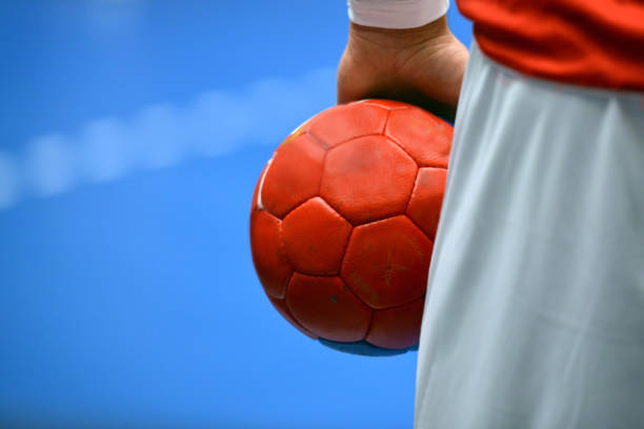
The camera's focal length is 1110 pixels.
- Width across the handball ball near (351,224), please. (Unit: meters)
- 0.181 meters
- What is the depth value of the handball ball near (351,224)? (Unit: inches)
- 31.0 inches
